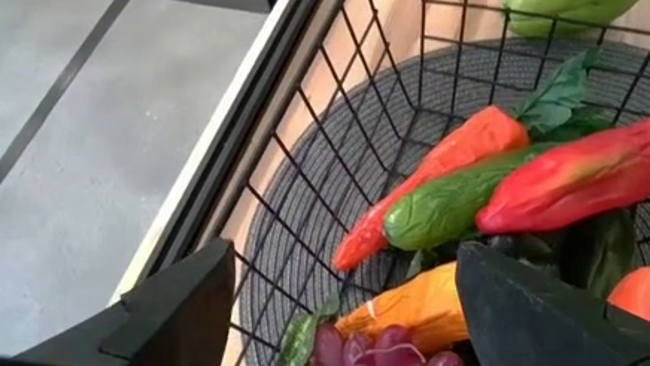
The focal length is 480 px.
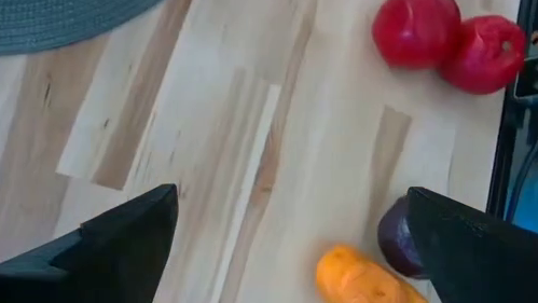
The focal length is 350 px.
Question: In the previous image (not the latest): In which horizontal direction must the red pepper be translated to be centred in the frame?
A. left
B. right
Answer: A.

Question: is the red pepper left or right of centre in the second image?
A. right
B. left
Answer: A.

